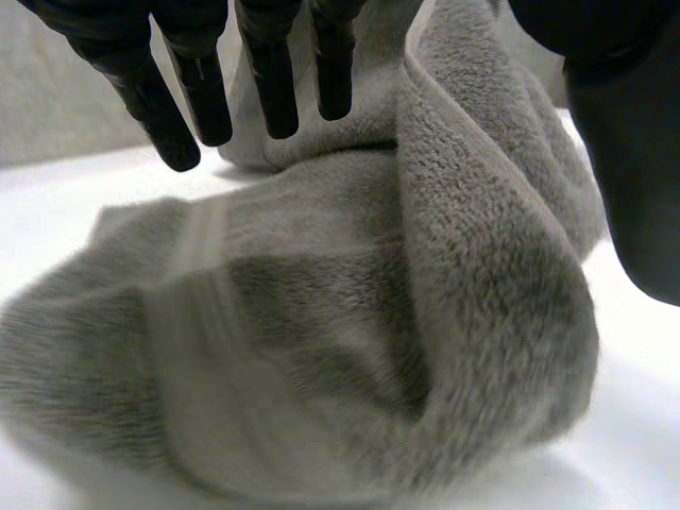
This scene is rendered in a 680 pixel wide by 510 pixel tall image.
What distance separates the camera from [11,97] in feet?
1.813

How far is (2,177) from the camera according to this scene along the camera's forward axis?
0.533 metres

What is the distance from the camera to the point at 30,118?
1.874 ft

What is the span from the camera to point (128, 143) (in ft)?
2.126

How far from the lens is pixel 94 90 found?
0.600m

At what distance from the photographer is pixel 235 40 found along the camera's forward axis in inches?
26.84

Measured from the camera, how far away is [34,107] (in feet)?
1.868

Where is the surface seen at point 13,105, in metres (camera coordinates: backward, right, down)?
(-0.557, -0.441, -0.206)

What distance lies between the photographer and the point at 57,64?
1.863 feet

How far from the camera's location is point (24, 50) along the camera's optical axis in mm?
544
